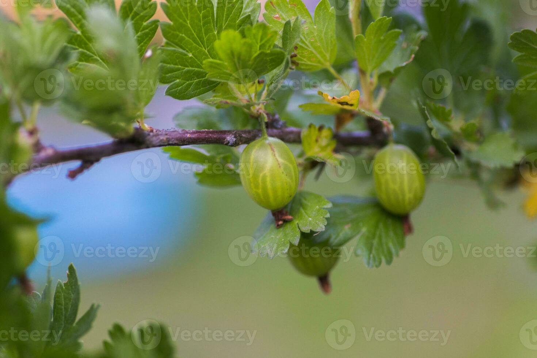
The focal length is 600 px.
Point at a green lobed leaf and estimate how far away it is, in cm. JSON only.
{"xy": [116, 73], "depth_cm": 11.8}
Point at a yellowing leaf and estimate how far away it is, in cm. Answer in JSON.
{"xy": [334, 104], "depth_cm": 16.8}
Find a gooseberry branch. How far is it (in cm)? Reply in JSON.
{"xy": [179, 141], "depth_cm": 14.7}
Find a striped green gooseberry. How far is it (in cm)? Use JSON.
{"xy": [269, 172], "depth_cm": 15.5}
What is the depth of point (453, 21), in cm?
21.1
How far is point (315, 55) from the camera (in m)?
0.169
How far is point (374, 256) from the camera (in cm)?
18.5
